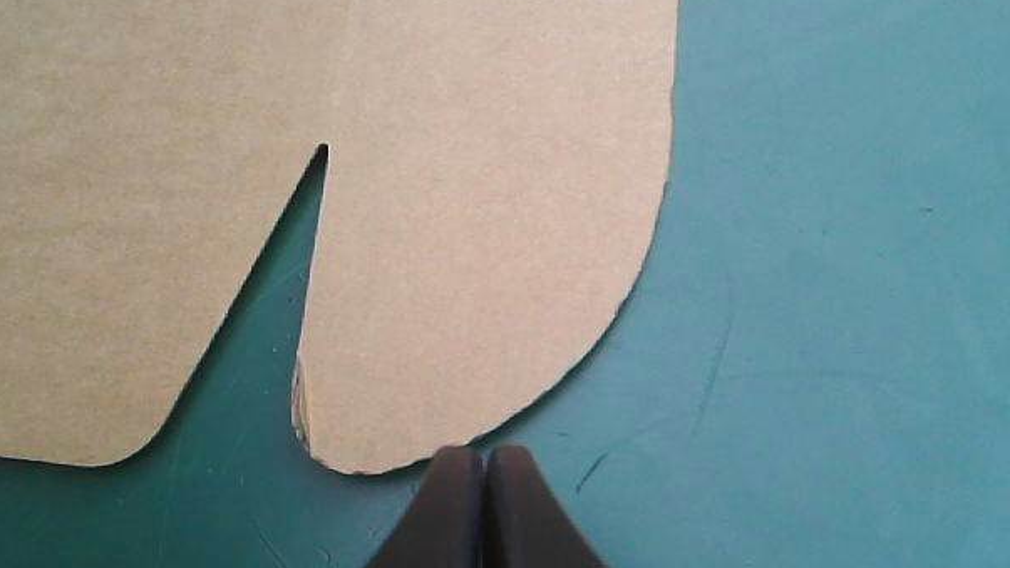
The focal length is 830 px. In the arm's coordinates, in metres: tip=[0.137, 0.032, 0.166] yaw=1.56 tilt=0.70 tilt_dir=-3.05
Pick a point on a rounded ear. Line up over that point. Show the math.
Rounded ear: at (491, 258)
Spot straight below the gripper: (502, 532)
Gap right in the picture ≈ -0.003 m
Gap up in the picture ≈ 0.070 m
Picture right, in the arm's axes = (cos(yaw), sin(yaw)) = (cos(1.56), sin(1.56)) = (0.011, 1.000)
Picture up, in the arm's axes = (-sin(yaw), cos(yaw)) = (-1.000, 0.011)
Move = gap right * picture right + gap up * picture up = -0.003 * (0.011, 1.000) + 0.070 * (-1.000, 0.011) = (-0.070, -0.002) m
Target = tip + move = (0.137, 0.032) + (-0.070, -0.002) = (0.067, 0.030) m
Length of the move = sqrt((-0.070)^2 + (-0.002)^2) = 0.070 m
Already lined up (within 0.02 m)? 0.070 >= 0.02, so no
